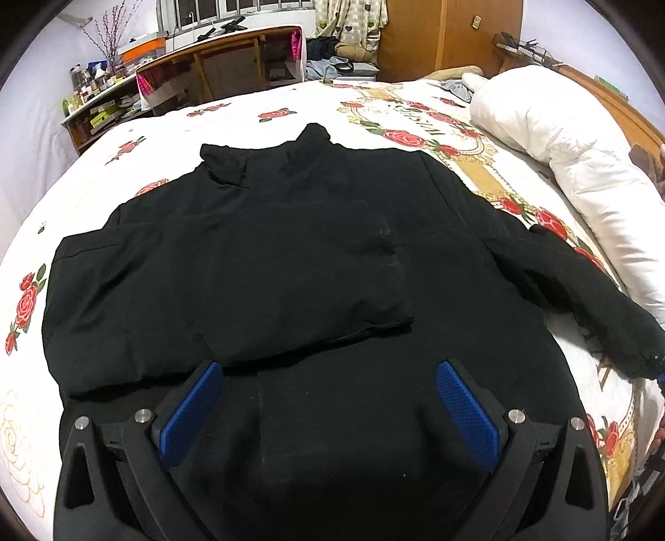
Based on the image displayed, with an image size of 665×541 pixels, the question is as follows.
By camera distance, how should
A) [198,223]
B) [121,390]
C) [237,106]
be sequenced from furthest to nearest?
[237,106]
[198,223]
[121,390]

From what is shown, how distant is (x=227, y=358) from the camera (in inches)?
6.08

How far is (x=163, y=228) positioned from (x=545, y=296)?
395mm

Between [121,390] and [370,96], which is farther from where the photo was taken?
[370,96]

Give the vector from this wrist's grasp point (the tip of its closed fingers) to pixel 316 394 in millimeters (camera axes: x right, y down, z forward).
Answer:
(-8, 38, 29)

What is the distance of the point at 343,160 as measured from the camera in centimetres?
29.8

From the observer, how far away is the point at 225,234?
208 millimetres

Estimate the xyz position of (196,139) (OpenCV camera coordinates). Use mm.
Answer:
(-326, -360, 491)

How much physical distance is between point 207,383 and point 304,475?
9.0 cm

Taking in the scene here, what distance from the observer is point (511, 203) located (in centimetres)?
35.7

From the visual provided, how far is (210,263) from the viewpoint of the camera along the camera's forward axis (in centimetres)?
18.8

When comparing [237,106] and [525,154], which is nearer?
[525,154]

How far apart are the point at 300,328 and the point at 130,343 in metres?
0.132

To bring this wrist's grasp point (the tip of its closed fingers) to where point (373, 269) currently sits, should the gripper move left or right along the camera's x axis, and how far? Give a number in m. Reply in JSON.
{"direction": "right", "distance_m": 0.031}

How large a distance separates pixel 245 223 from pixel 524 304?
0.277 meters

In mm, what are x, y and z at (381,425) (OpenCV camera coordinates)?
(34, 90, 145)

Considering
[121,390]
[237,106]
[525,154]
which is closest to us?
[121,390]

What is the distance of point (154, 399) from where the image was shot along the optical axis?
14.7 centimetres

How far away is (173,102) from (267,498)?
1.854m

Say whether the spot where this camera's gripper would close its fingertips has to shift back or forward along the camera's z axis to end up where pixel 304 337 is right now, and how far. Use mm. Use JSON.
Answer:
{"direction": "forward", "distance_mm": 36}

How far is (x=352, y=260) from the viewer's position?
18.0cm

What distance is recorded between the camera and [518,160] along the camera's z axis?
0.467 meters

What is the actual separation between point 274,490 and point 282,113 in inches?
29.43

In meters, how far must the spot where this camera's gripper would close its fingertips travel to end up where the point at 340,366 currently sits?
0.046

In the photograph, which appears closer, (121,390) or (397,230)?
(121,390)

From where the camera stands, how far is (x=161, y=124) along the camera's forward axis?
642 millimetres

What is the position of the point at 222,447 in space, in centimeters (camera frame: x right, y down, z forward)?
(-7.1, 10.7, 13.5)
